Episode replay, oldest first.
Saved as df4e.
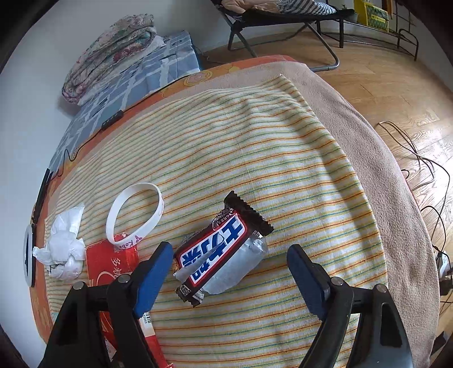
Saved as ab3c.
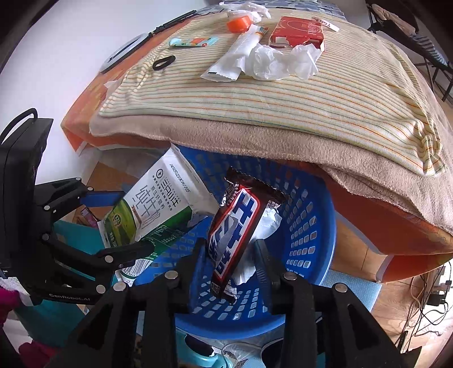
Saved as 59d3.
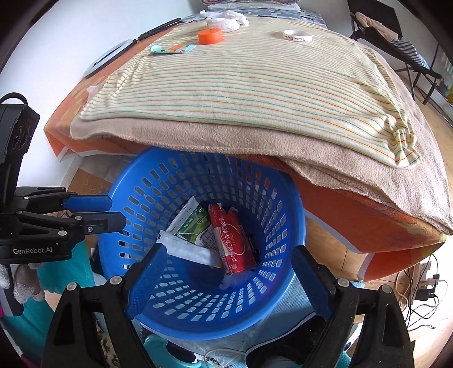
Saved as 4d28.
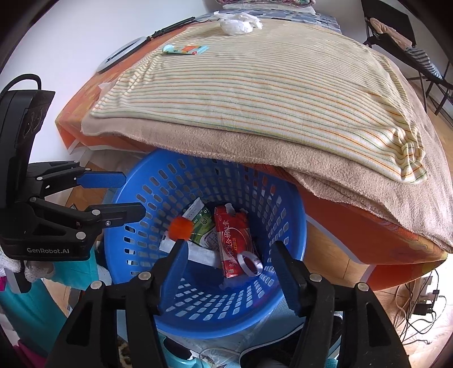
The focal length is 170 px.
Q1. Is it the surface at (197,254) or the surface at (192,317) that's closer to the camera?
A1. The surface at (192,317)

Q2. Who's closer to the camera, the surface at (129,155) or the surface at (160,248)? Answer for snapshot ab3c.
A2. The surface at (160,248)

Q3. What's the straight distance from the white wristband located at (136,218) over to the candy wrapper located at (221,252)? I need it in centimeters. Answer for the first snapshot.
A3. 10.6 centimetres

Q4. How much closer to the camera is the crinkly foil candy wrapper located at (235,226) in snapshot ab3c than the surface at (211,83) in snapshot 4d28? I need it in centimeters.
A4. 7.2 centimetres

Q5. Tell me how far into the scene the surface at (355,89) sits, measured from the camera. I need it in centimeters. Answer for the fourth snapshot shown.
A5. 14.7 centimetres

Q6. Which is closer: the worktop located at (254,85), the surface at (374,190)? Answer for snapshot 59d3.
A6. The surface at (374,190)

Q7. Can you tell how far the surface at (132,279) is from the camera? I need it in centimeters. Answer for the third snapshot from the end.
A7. 14.4 centimetres

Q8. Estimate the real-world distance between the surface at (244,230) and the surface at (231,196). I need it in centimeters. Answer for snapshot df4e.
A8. 2.6 centimetres

